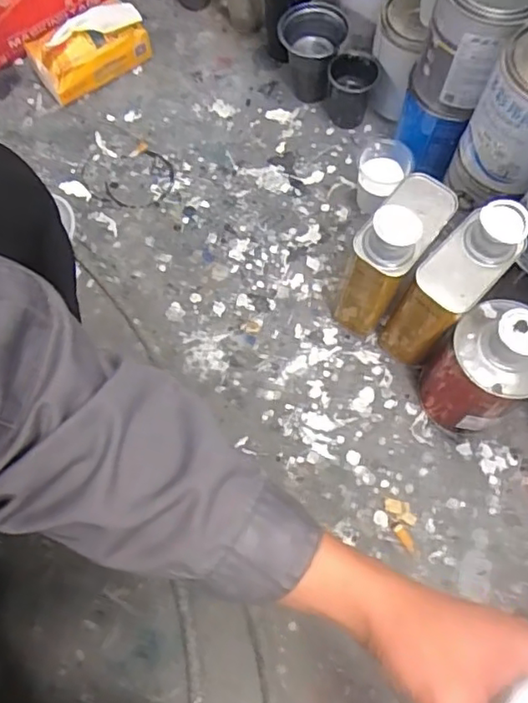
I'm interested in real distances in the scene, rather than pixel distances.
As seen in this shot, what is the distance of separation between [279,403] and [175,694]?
1.046 feet

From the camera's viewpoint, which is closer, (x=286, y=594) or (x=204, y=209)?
(x=286, y=594)

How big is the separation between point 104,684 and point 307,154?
0.695m

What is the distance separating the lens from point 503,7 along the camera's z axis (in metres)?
0.581

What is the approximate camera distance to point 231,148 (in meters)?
0.853

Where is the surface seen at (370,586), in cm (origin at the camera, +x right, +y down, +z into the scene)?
(6.1, 13.6, 35.4)

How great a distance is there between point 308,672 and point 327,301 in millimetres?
413

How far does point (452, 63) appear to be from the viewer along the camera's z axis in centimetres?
63.7

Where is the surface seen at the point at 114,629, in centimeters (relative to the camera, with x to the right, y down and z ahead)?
(-15.6, 29.0, 63.5)

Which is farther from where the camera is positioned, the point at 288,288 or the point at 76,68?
the point at 76,68

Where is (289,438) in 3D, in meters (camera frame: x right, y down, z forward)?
(0.029, 0.101, 0.703)

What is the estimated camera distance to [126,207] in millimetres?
817

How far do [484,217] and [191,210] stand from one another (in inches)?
15.92

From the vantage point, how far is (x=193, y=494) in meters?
0.347

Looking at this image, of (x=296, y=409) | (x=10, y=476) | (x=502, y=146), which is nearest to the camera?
(x=10, y=476)

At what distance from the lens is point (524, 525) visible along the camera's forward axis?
67.4 centimetres

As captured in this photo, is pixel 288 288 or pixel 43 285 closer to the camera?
pixel 43 285

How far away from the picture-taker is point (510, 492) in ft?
2.242

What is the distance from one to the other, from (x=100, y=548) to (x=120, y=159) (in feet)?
2.076

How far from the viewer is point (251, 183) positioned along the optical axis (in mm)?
831

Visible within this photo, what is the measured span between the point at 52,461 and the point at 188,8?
87.1cm

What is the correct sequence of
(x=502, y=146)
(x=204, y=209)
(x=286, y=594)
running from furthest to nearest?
1. (x=204, y=209)
2. (x=502, y=146)
3. (x=286, y=594)

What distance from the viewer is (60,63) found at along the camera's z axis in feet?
2.766
